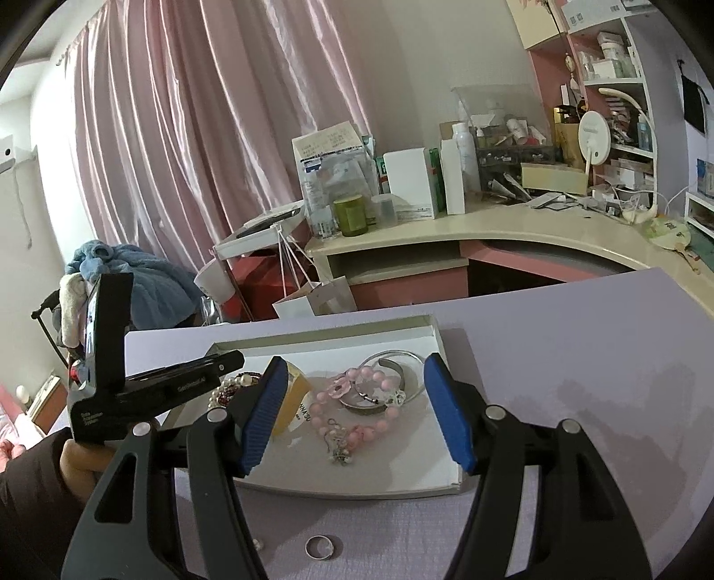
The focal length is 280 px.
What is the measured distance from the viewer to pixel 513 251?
1.812 feet

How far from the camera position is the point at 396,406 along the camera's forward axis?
0.219 m

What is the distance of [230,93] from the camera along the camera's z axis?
72.7 cm

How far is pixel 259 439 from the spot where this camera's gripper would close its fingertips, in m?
0.063

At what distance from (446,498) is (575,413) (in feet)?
0.429

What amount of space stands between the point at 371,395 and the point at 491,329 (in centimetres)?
15.5

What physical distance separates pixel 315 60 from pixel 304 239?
69.9 cm

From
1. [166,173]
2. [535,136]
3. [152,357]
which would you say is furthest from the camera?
[166,173]

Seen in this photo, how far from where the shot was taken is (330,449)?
0.680 feet

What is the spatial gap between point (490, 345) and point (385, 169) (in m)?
0.588

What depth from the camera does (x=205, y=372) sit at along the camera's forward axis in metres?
0.166

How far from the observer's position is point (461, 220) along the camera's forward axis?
0.639 meters

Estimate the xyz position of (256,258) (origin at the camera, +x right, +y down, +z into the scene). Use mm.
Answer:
(-324, -101, 852)

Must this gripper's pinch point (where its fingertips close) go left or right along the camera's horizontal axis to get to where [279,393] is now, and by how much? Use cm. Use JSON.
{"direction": "left", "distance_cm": 3.2}

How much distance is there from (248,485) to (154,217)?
1353 mm

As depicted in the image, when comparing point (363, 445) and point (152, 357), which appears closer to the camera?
point (363, 445)

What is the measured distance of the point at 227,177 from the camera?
939mm

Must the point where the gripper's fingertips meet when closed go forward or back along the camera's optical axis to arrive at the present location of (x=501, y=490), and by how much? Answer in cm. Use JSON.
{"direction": "back", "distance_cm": 8.4}

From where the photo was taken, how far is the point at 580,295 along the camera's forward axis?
0.902 feet

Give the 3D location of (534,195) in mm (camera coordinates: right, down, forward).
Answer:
(538, -286, 672)

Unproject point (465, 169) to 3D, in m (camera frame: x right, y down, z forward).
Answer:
(0.341, -0.378, 0.755)

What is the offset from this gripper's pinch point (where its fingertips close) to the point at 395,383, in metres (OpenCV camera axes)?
(0.034, 0.048, 0.108)

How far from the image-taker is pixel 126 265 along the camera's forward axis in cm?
83.5

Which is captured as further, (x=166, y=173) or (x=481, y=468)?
(x=166, y=173)

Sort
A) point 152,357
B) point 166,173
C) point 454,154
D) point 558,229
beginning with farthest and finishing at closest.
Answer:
point 166,173
point 454,154
point 558,229
point 152,357

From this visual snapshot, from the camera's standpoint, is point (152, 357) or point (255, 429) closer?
point (255, 429)

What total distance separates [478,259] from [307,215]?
0.455m
